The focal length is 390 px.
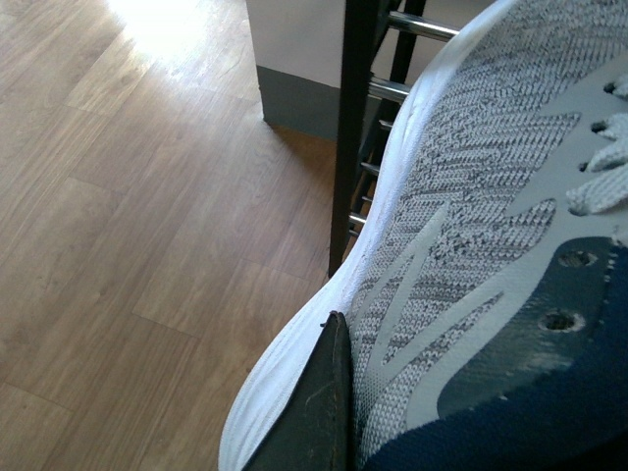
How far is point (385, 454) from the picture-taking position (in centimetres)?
6.3

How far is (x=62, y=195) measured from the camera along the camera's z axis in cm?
71.6

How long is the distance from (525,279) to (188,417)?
598 mm

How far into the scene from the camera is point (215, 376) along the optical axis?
58.7 centimetres

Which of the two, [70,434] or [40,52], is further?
[40,52]

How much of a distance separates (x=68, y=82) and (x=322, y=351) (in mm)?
998

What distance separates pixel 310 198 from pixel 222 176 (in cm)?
17.3

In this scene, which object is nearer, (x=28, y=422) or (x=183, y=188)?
(x=28, y=422)

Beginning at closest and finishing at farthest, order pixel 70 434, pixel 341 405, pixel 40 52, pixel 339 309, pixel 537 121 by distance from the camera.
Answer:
1. pixel 341 405
2. pixel 537 121
3. pixel 339 309
4. pixel 70 434
5. pixel 40 52

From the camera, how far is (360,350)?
82 mm

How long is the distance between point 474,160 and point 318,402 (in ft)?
0.214

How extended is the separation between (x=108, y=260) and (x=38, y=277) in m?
0.115

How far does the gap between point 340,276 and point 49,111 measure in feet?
3.035

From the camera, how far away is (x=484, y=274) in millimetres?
70

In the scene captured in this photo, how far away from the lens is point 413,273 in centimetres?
8.3

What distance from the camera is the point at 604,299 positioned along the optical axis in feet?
0.173

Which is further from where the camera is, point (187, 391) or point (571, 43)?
point (187, 391)

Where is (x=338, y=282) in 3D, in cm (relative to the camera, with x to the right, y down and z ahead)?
(0.8, 1.3, 12.2)

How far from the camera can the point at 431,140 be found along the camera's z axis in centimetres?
10.9

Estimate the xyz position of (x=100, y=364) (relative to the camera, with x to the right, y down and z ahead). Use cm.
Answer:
(-32.5, 18.9, 59.2)

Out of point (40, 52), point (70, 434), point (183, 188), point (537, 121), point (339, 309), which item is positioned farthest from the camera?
point (40, 52)

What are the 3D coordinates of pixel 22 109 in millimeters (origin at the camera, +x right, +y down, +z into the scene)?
(-608, -274, 809)

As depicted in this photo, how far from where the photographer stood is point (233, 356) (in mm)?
599
